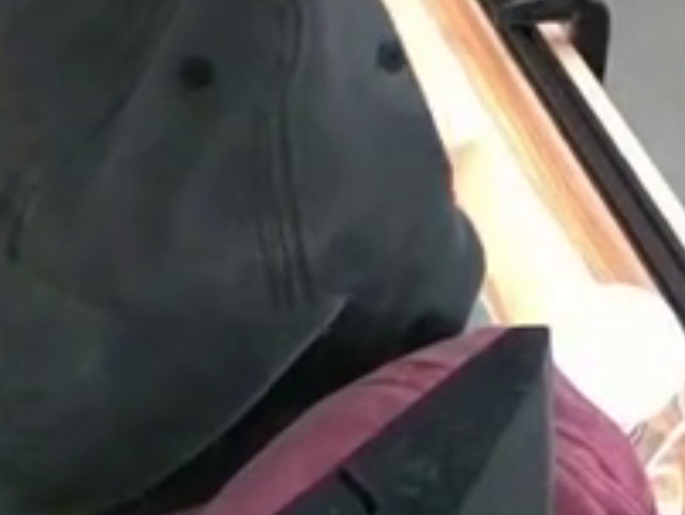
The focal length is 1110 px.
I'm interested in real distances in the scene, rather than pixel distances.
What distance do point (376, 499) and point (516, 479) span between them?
16 millimetres

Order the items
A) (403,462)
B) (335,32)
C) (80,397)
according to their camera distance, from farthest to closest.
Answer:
(80,397), (335,32), (403,462)

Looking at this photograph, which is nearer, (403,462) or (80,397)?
(403,462)

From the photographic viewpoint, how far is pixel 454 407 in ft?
0.284

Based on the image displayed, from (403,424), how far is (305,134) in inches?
8.74

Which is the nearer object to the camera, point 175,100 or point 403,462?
point 403,462

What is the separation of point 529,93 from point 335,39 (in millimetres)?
441

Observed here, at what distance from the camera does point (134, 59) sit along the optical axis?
0.317m

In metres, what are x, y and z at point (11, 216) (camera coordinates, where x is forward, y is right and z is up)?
(0.341, -0.089, 0.012)

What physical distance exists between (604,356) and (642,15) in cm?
173.8

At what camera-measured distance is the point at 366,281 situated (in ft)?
1.024

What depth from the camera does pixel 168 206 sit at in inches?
12.39

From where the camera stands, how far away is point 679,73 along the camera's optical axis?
6.372ft

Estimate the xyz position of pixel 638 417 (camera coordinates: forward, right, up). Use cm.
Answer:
(44.1, 12.0, -6.6)

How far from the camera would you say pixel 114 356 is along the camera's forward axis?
33.3 cm

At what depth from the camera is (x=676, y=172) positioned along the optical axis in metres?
1.777

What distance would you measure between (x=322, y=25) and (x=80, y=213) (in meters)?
0.084

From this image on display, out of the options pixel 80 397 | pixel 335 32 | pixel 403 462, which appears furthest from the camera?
pixel 80 397

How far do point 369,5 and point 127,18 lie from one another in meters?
0.065

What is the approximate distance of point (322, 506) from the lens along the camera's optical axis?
72mm

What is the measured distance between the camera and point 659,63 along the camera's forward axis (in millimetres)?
1958

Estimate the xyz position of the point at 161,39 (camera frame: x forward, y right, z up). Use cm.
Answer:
(31.2, -4.6, 5.9)

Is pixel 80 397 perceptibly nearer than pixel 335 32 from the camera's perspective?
No
